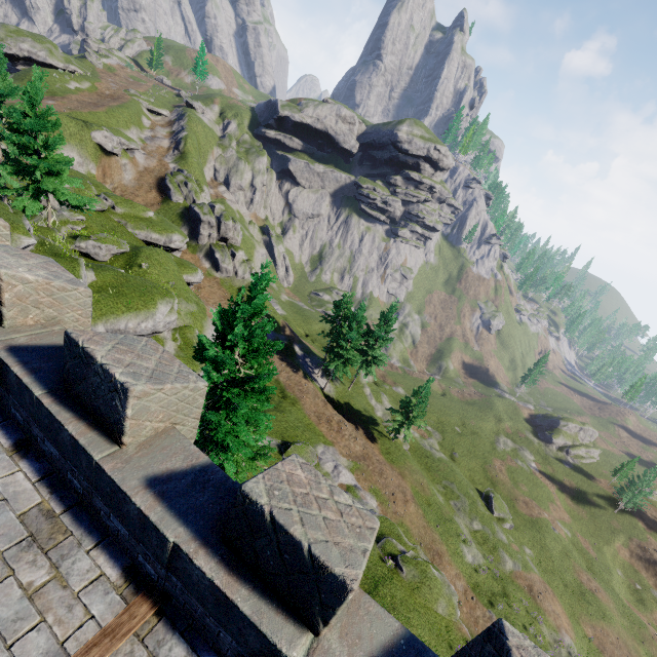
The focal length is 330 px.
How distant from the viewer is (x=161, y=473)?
395 centimetres

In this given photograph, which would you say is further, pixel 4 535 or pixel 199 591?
pixel 4 535

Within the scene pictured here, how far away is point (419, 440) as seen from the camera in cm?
4912

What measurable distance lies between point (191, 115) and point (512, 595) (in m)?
87.4

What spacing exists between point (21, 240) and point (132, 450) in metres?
17.2

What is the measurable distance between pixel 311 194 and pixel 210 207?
119 feet

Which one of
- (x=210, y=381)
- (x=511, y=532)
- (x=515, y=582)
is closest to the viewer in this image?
(x=210, y=381)

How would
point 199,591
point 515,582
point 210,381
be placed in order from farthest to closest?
point 515,582 > point 210,381 > point 199,591

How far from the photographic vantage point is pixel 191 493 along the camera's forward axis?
3.87 m

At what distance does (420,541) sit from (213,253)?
43.0 metres

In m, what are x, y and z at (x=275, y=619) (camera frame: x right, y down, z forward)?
(-0.50, 2.77, 3.13)

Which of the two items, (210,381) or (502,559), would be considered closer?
(210,381)

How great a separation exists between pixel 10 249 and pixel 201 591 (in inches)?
238

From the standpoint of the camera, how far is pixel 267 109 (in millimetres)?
78312

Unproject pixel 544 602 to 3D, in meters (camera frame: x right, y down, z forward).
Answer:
(21.71, 27.48, 33.00)

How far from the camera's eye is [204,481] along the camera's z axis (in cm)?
405

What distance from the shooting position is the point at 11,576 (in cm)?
350

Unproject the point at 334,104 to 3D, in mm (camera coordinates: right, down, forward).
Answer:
(1300, -51638, 75625)

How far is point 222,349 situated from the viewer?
13789mm

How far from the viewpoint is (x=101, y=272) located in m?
21.1

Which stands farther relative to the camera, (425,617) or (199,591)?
(425,617)

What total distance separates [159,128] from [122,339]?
245ft

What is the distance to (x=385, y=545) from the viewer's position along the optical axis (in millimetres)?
23891
